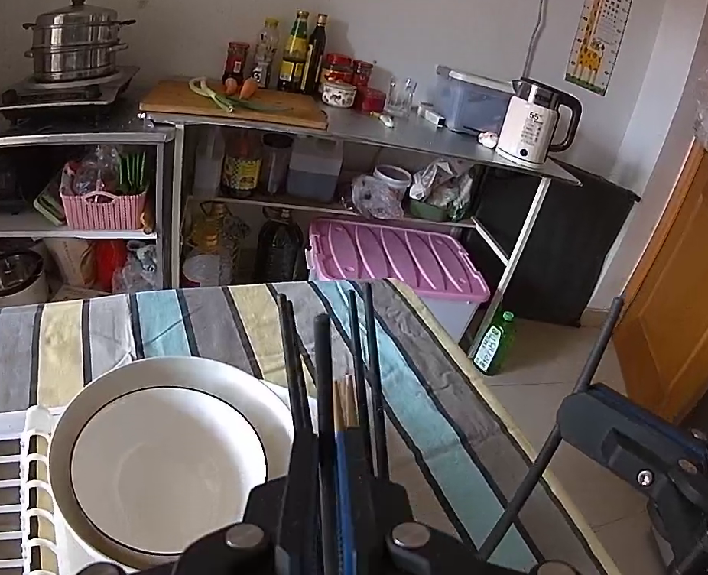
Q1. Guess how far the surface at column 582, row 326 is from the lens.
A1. 202.5 cm

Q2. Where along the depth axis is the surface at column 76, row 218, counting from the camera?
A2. 101.0 cm

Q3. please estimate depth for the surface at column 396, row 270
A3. 137.8 cm

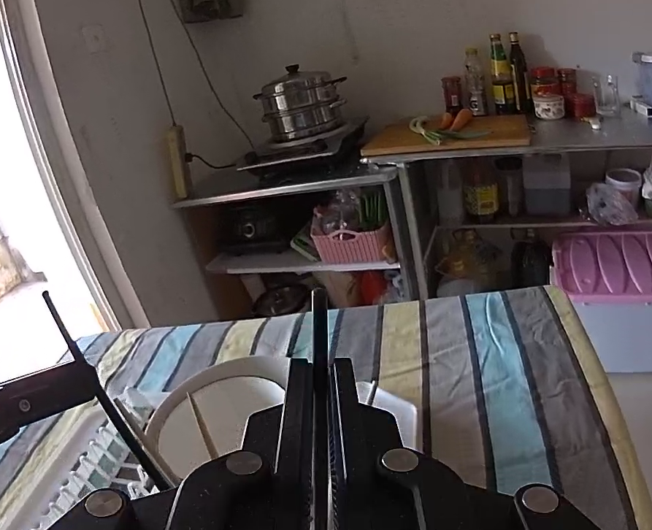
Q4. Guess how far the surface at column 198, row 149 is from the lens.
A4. 148.3 cm

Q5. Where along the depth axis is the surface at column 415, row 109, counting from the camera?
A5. 144.4 cm

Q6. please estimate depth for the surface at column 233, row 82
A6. 161.6 cm

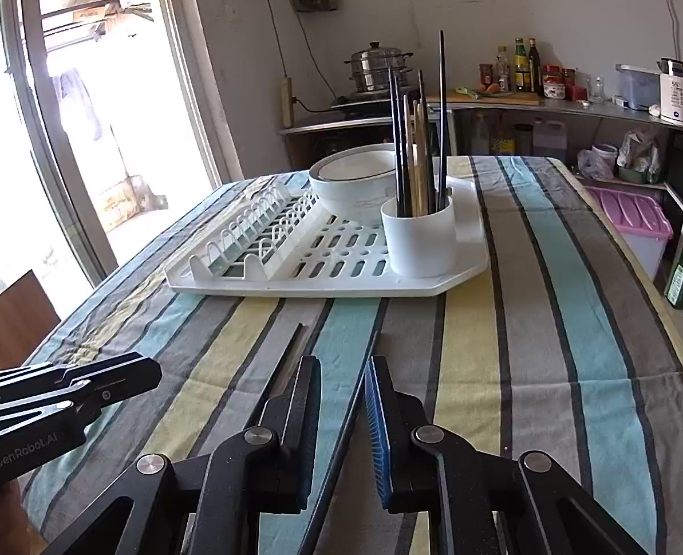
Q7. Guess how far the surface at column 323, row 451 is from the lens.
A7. 20.4 cm

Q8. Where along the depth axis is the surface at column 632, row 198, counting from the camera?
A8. 110.4 cm

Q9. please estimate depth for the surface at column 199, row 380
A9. 27.5 cm

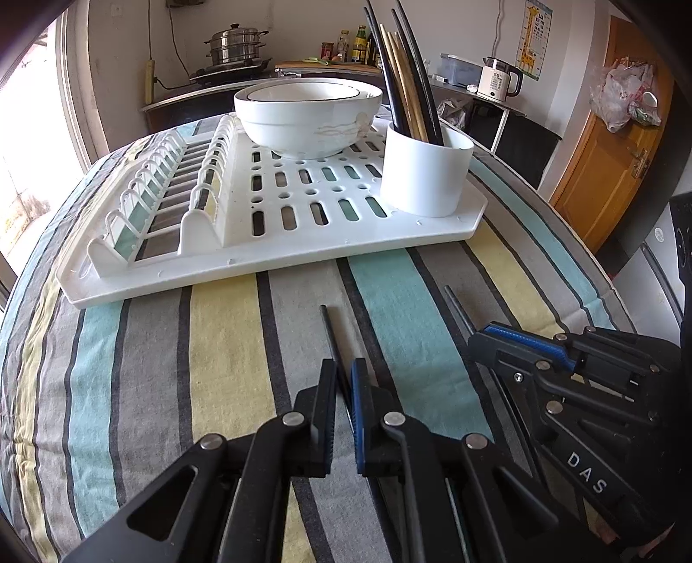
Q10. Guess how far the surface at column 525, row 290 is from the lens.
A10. 17.3 cm

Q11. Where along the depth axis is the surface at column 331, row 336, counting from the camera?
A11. 14.0 cm

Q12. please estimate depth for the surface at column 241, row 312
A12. 14.5 cm

